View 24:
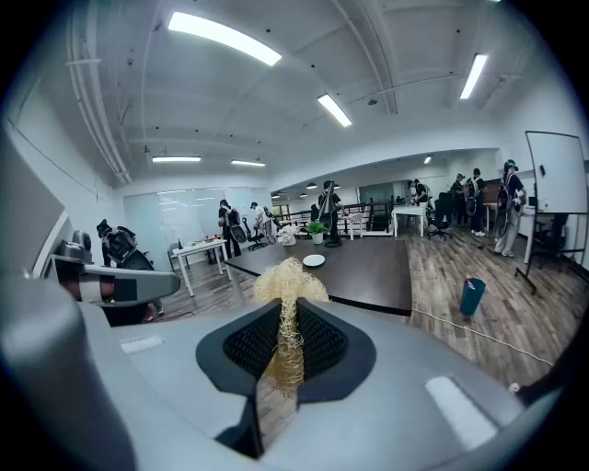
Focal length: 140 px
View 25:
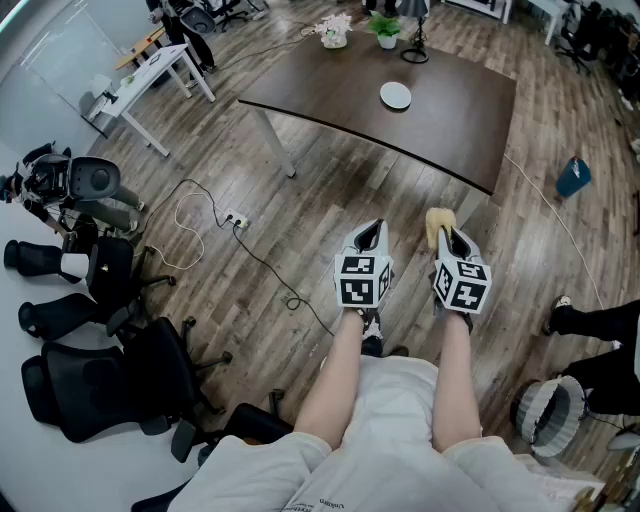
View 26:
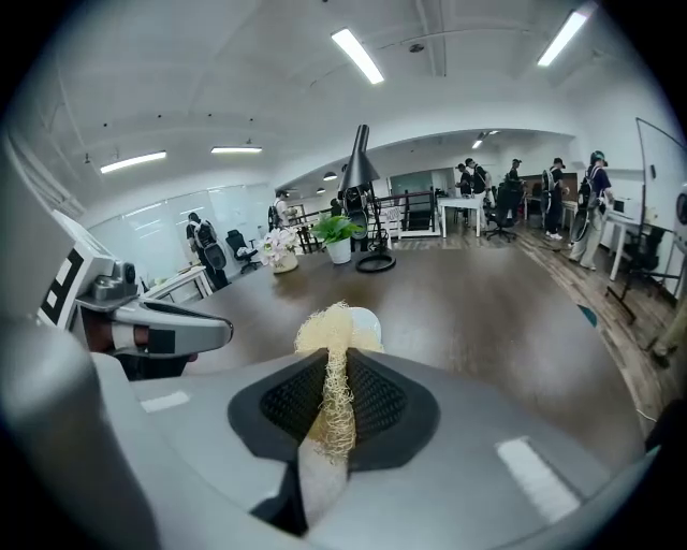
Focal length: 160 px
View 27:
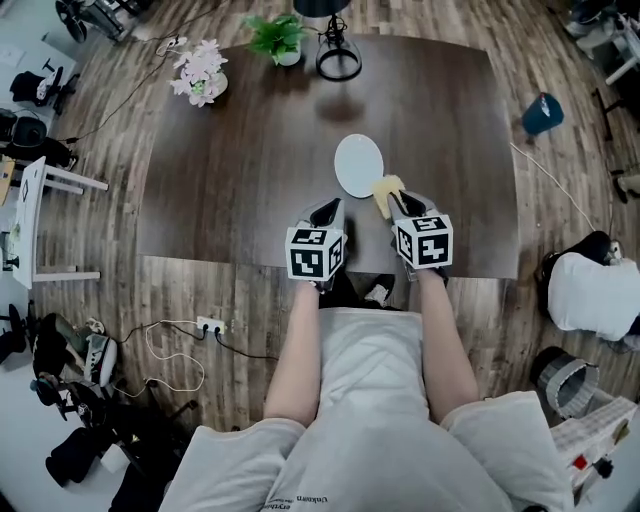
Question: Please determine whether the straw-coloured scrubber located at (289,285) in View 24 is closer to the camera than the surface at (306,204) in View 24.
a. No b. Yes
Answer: b

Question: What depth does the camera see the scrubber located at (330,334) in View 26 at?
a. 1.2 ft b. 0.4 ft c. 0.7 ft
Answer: b

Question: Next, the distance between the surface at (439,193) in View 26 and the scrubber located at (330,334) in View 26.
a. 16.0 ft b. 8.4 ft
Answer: a

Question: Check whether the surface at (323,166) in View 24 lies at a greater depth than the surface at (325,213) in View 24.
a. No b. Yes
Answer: b

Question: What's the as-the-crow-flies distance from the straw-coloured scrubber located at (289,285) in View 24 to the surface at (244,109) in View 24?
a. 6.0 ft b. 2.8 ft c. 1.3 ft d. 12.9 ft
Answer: d

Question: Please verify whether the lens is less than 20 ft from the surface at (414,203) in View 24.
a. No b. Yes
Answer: b

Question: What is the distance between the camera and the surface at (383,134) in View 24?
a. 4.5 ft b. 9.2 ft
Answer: b

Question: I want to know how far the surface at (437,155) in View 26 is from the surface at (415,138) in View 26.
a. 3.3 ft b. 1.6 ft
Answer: a

